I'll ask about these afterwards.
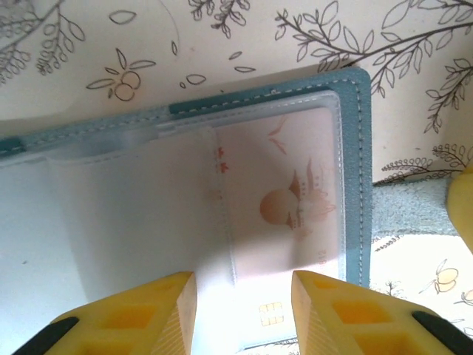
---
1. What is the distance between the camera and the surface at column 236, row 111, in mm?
83 mm
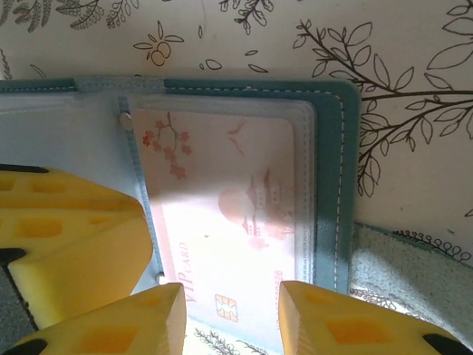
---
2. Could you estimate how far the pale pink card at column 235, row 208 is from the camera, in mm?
111 mm
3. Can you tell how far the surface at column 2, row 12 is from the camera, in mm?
135 mm
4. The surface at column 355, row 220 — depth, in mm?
102 mm
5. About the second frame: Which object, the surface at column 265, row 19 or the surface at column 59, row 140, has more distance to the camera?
the surface at column 59, row 140
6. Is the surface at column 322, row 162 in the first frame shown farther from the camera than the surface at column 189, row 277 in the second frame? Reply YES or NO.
NO
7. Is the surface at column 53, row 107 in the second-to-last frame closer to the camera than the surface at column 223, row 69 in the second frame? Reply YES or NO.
YES
